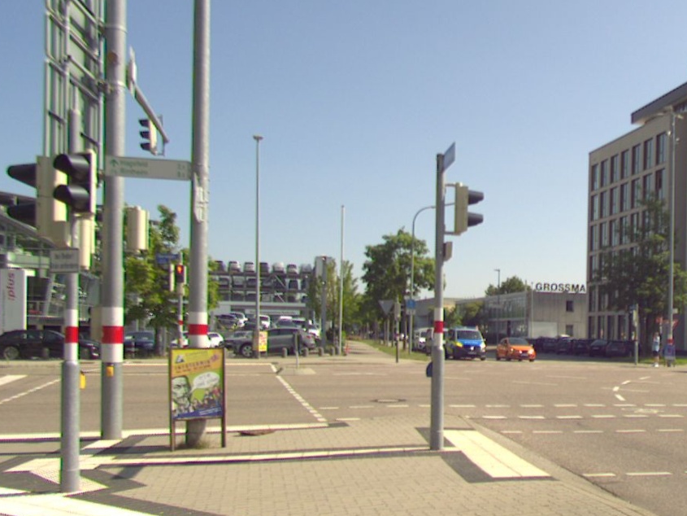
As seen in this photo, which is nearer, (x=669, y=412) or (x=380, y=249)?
(x=669, y=412)

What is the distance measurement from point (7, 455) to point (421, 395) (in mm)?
10446

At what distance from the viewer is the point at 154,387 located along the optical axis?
21.6 metres

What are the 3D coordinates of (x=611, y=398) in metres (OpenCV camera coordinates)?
(6.40, 3.24, 18.52)

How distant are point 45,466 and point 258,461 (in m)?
2.30

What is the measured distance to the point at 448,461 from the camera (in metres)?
9.00

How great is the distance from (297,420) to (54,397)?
7.53 meters

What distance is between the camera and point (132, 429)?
13.5m

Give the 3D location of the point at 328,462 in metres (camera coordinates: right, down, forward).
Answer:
(-0.16, 2.29, 9.36)

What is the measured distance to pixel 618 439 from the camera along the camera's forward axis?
11206mm

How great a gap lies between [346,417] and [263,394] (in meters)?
5.63

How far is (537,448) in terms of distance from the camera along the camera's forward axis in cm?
1010

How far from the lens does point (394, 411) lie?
15431 mm

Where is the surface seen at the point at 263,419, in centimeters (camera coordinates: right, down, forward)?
(-138, 278, 1462)

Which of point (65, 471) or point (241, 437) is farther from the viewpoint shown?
point (241, 437)

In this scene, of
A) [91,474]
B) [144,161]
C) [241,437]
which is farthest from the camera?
[241,437]

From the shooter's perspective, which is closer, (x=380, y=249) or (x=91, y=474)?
(x=91, y=474)

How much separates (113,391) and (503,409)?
9854 mm

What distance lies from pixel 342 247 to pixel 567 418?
117ft

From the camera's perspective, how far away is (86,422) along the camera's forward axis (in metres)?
14.5

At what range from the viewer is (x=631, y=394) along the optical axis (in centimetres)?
1994

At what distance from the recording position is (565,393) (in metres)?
20.1

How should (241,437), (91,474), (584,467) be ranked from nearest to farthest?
(584,467), (91,474), (241,437)
